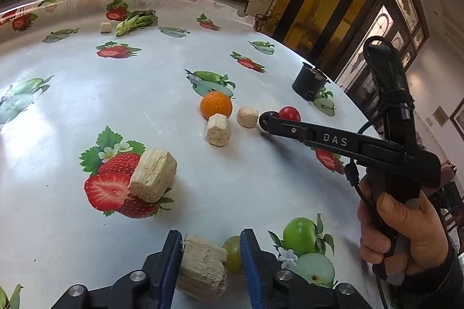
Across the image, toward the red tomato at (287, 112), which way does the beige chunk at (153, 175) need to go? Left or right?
Right.
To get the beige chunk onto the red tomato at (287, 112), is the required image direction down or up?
Up.
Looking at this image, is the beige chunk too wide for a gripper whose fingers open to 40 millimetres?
No.
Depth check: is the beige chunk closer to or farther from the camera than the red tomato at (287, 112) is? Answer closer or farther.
Closer.
